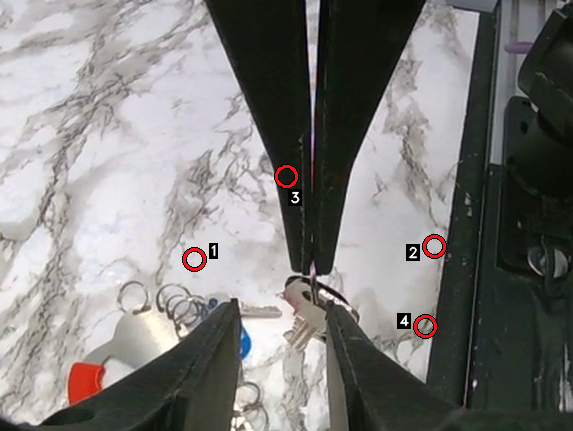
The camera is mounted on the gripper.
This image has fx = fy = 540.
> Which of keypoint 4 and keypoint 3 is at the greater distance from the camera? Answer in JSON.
{"answer": "keypoint 4"}
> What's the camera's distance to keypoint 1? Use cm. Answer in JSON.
{"answer_cm": 39.8}
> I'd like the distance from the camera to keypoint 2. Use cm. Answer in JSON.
{"answer_cm": 41.2}
